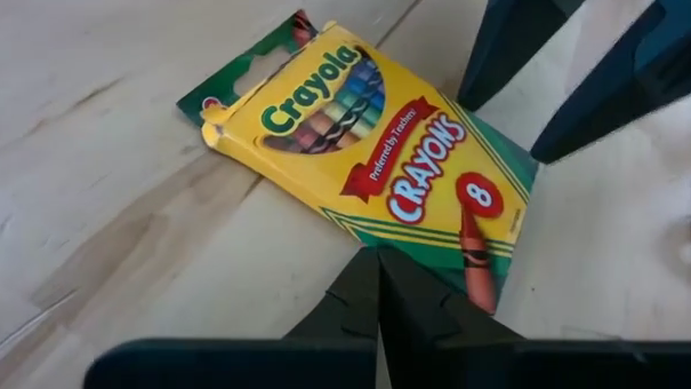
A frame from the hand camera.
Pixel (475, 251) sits 0.113 metres from the camera.
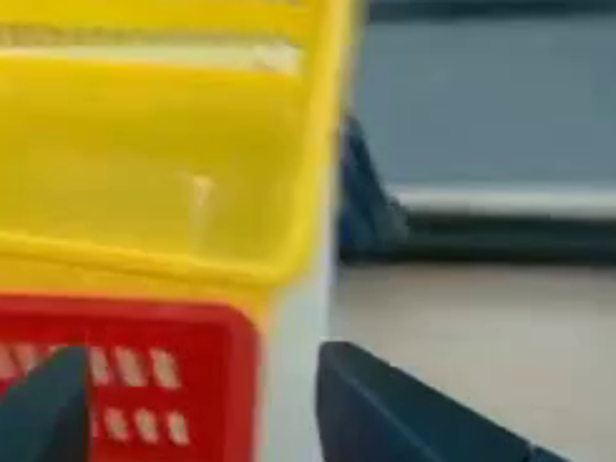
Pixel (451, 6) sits 1.613 metres from the camera.
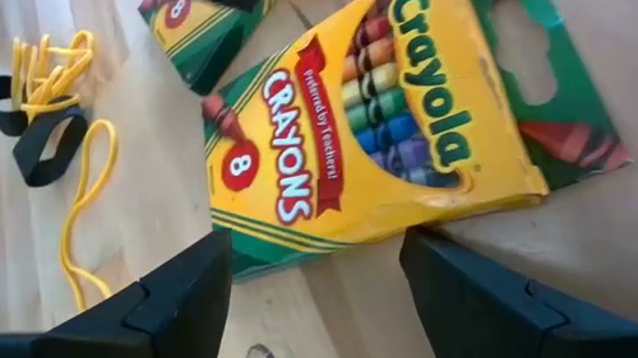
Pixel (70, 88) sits 0.218 metres from the camera.
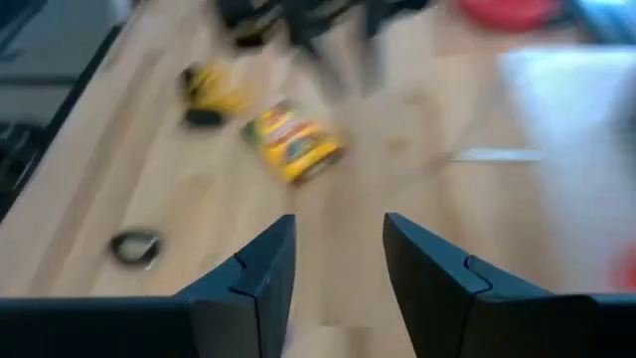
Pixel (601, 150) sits 0.361 metres from the camera.
